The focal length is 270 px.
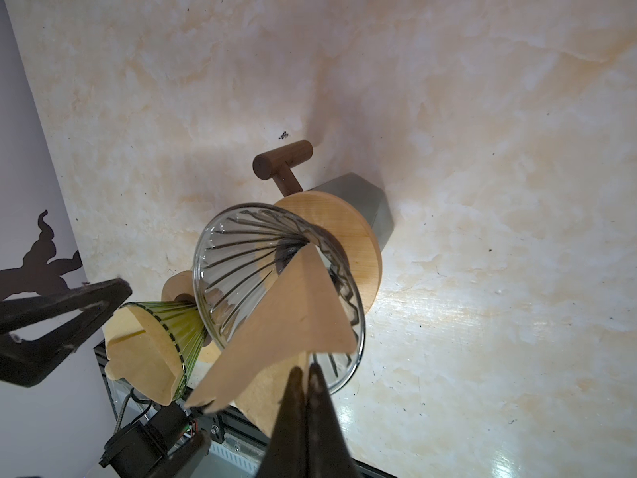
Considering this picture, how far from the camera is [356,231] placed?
0.585ft

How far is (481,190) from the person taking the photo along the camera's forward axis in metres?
0.235

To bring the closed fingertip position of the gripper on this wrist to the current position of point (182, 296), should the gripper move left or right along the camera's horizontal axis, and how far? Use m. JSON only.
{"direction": "left", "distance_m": 0.140}

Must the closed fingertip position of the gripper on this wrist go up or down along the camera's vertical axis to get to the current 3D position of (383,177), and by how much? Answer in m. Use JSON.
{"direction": "up", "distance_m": 0.104}

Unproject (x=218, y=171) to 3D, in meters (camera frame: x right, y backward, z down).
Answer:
(-0.132, -0.342, -0.084)

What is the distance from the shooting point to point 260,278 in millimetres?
192

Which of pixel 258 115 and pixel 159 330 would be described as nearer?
pixel 159 330

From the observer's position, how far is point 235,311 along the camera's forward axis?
18.1 cm

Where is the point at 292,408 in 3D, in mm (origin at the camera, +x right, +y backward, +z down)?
(-7, -74, 43)

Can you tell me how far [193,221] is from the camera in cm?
38.7

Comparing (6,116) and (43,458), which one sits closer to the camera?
(6,116)

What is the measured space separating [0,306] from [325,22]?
0.980ft

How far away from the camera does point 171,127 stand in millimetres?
353

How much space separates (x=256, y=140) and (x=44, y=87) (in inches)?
18.26

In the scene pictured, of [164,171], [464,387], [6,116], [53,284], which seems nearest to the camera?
[464,387]

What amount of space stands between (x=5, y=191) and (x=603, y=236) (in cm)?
87.8

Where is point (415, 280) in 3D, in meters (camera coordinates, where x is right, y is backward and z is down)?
(0.099, -0.281, 0.039)

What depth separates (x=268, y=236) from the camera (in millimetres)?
176

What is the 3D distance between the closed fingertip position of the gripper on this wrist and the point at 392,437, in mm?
330

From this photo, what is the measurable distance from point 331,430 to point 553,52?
0.873ft

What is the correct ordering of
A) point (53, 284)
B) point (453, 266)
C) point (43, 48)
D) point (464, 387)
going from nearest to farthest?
1. point (453, 266)
2. point (464, 387)
3. point (43, 48)
4. point (53, 284)

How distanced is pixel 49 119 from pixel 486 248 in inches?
28.30

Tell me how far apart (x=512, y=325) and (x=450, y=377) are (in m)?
0.084

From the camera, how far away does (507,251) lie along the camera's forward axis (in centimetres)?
24.1

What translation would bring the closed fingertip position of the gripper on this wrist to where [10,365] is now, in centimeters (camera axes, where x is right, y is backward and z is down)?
(-16.0, -4.2, 1.8)

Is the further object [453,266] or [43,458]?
[43,458]

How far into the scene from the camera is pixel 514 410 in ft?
0.918
